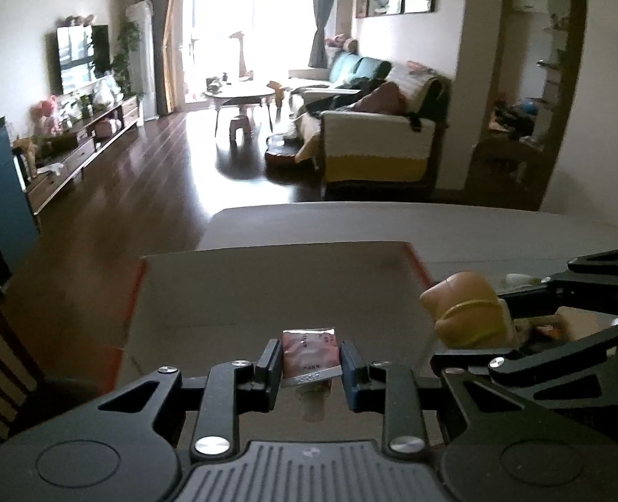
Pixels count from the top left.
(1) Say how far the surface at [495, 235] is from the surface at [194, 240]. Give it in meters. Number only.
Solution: 1.62
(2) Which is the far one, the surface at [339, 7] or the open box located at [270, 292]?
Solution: surface at [339, 7]
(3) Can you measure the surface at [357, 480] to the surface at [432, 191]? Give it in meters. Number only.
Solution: 2.25
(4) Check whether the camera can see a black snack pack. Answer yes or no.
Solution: No.
